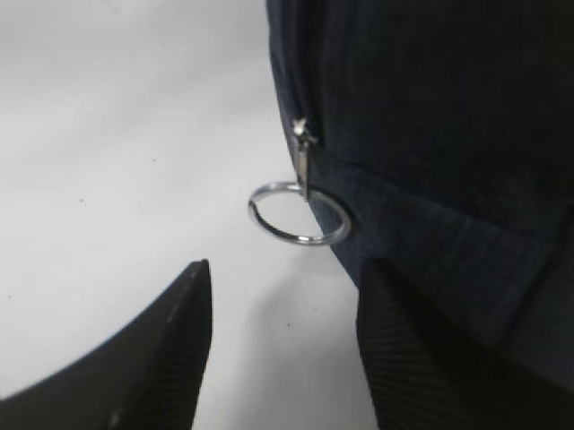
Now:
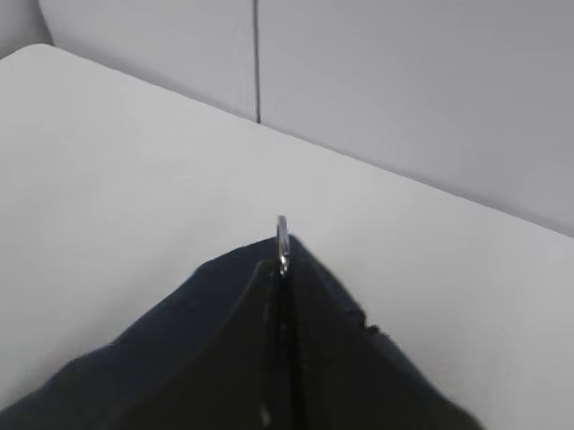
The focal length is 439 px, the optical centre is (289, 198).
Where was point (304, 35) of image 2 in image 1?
out of view
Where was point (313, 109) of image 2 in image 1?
out of view
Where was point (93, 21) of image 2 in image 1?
out of view
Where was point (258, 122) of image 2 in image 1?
out of view
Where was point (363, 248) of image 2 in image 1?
out of view
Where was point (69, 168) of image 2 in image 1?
out of view
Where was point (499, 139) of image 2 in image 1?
out of view
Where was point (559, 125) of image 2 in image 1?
out of view
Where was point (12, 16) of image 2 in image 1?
out of view
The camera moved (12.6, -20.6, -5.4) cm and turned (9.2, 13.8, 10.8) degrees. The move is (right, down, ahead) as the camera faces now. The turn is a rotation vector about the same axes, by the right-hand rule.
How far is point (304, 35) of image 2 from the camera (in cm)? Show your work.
In image 1: out of view, so can't triangulate
Estimated depth ~ 44.5 cm
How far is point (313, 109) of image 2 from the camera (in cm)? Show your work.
In image 1: out of view, so can't triangulate
Estimated depth ~ 50.0 cm
